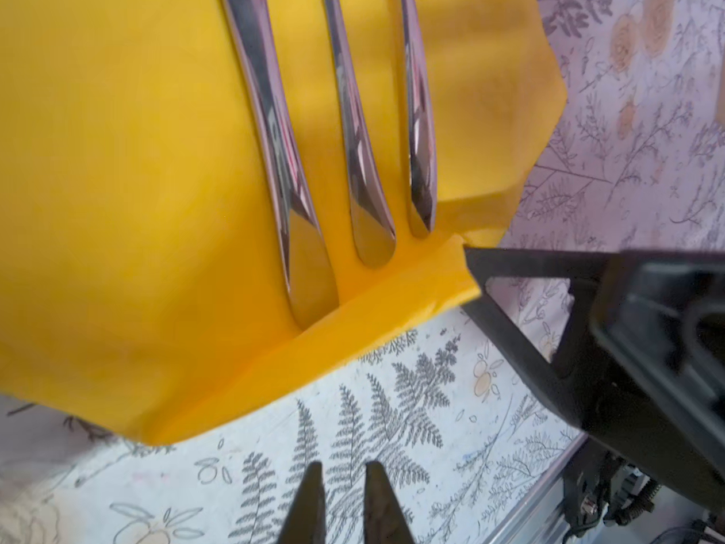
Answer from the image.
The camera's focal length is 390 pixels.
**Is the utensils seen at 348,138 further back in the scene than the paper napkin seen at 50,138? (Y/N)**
Y

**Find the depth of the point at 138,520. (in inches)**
4.5 inches

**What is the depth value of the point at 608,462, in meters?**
0.301 meters

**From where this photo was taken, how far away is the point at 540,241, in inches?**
8.1 inches

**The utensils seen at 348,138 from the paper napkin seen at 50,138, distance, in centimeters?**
7.6 centimeters

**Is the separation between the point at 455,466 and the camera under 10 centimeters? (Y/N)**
N

